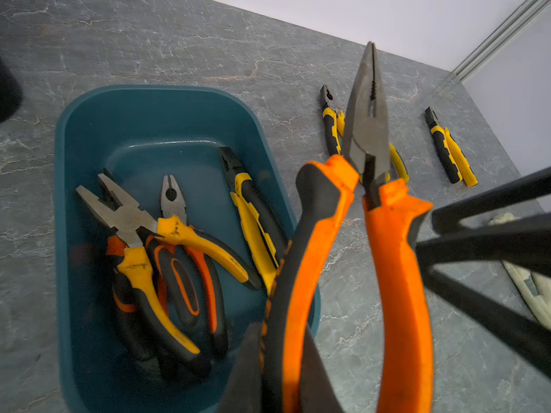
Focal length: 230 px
### The box near [152, 118] — depth?
~0.232 metres.

### I'm trying to tell which is farther from the camera, the spot at [129, 185] or the spot at [519, 110].
The spot at [519, 110].

### Need depth of the spot at [173, 362] from the camera.
~0.177 metres.

### what is distance of the spot at [88, 58] to the camera
~0.276 metres.

### I'd like the distance from the camera to the spot at [355, 295].
~0.272 metres.

### Compute the norm of the vector from the spot at [40, 24] to the box near [152, 118].
~0.204 metres.

### What's the distance to the spot at [360, 276] from the camera position?
~0.284 metres.

